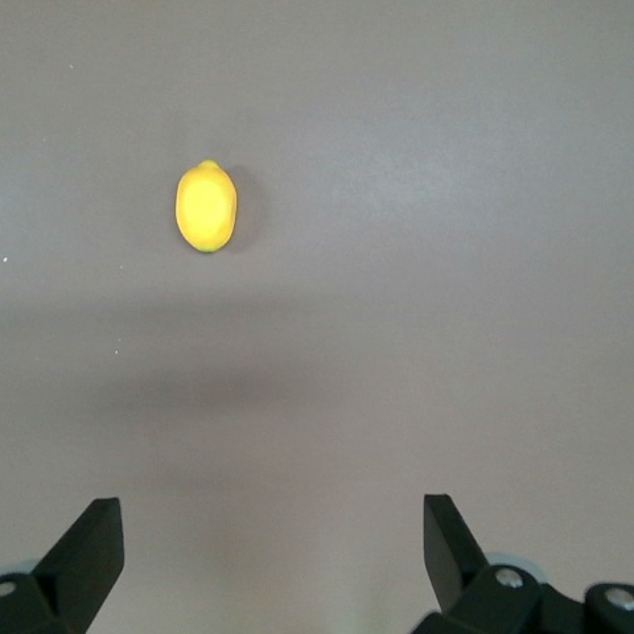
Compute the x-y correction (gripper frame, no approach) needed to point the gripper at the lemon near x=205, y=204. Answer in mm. Left 84 mm, up 132 mm
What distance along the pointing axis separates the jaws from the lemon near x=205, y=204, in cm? About 34.9 cm
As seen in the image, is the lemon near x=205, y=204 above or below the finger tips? Above
